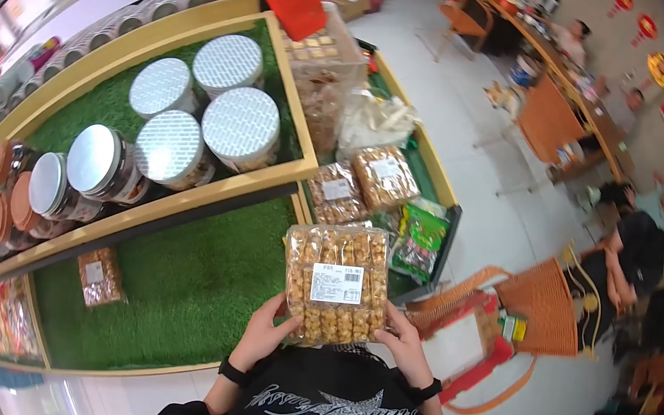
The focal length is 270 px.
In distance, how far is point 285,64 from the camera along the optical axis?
38.8cm

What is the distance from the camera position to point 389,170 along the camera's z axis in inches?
32.95

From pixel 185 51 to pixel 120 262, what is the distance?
0.673 metres

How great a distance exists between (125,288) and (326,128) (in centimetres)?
82.3

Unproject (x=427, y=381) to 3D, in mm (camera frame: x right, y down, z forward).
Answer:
(155, 271, 343)

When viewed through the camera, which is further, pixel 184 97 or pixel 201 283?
pixel 201 283

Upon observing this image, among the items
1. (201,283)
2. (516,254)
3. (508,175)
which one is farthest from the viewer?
(508,175)

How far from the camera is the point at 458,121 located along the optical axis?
1.987 metres

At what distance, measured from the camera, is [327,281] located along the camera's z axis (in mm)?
416

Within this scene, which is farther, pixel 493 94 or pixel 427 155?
pixel 493 94

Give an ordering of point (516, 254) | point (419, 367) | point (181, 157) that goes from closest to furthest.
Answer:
point (181, 157)
point (419, 367)
point (516, 254)

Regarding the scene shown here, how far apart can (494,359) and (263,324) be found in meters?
1.147

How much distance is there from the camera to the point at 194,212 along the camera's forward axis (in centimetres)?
39.1

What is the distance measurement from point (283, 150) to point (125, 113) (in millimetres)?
316

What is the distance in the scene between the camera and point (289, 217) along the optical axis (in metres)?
0.768

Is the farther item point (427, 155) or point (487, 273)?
point (427, 155)

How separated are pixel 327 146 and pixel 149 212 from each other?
2.124 feet

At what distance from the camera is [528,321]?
76.3cm

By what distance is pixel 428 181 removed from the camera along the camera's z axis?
971 millimetres

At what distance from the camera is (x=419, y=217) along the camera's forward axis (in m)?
0.832

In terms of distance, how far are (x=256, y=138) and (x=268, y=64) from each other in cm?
19.7

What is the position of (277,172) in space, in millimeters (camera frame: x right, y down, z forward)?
(-75, -49, 365)

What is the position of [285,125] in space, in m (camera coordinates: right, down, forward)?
(-0.068, -0.123, 0.389)
